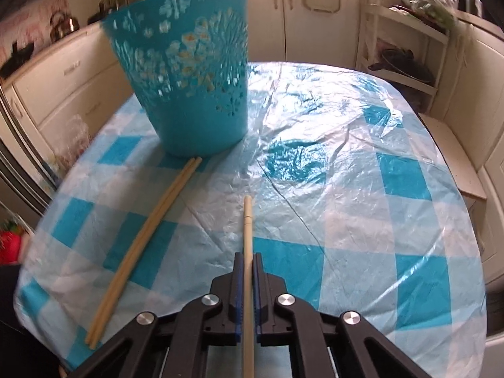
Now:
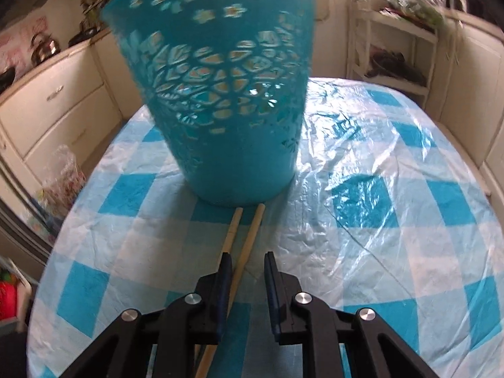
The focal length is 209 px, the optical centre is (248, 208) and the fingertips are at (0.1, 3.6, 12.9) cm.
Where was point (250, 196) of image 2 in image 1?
[198, 150]
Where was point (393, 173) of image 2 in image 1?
[339, 143]
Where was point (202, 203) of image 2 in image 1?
[168, 155]
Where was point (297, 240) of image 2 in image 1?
[225, 183]
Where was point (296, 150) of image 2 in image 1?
[242, 118]
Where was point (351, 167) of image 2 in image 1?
[296, 134]
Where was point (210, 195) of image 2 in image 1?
[172, 149]
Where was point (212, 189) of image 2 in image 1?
[173, 145]
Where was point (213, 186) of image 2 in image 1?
[173, 143]
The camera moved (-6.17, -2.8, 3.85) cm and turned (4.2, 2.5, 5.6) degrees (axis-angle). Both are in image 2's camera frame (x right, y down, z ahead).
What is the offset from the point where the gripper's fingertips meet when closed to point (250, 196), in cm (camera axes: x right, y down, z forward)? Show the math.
Match in image 1: (198, 150)
Lens distortion: small
Corrected for the turn = (198, 150) rotated by (-4.2, -2.5, -5.6) degrees = (184, 171)
Disparity in x = 184 - 250 = -66 px
Pixels from centre = 184 - 248 = -64 px
Depth = (focal length * move right - pixels from centre * move ahead) / disparity = (209 * (-6.17) - (-64) * 3.85) / (-66) = (-1289.53 - (-246.4)) / (-66) = -1043.13 / (-66) = 15.8 cm
Right of the camera = (x - centre x) * depth / focal length = (250 - 248) * 15.8 / 209 = 0.2 cm
Down from the camera = (y - centre y) * depth / focal length = (196 - 208) * 15.8 / 209 = -0.9 cm
From the fingertips = (right, down, depth) - fingertips = (0.2, -0.9, 15.8) - (0.1, 3.6, 12.9) = (0.1, -4.5, 2.9) cm
Is that point where the fingertips would close? no
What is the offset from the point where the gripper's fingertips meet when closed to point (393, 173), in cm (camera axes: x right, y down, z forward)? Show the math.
Match in image 1: (339, 143)
Lens distortion: too large to triangulate
Estimated depth: about 16.3 cm
Right of the camera: about 14.0 cm
Down from the camera: about -3.4 cm
From the fingertips = (right, down, depth) - fingertips = (14.0, -3.4, 16.3) - (0.1, 3.6, 12.9) = (13.9, -7.0, 3.4) cm
Is that point where the fingertips would close? no
